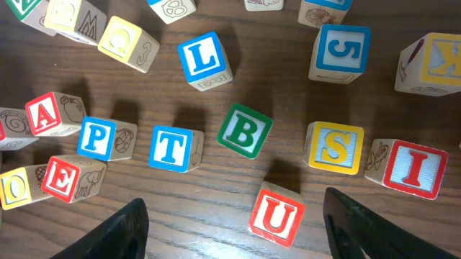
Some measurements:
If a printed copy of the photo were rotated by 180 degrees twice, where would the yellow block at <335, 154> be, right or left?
Right
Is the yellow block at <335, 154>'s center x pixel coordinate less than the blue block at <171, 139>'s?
No
